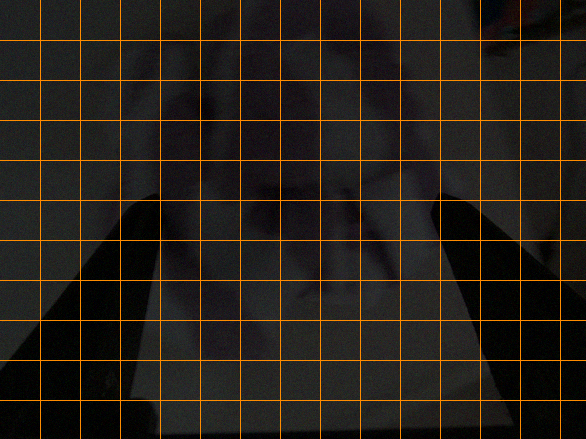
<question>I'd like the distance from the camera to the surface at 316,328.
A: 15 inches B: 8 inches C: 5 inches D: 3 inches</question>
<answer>B: 8 inches</answer>
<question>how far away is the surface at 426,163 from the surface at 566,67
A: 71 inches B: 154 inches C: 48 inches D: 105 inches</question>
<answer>C: 48 inches</answer>
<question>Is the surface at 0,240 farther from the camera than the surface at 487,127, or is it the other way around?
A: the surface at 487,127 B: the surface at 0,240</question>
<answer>A: the surface at 487,127</answer>
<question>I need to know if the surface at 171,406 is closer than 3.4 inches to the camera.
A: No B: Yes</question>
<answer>A: No</answer>
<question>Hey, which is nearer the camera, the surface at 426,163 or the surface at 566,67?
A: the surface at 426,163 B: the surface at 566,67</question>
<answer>A: the surface at 426,163</answer>
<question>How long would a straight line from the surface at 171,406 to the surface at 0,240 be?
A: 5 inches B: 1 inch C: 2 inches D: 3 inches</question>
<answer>A: 5 inches</answer>
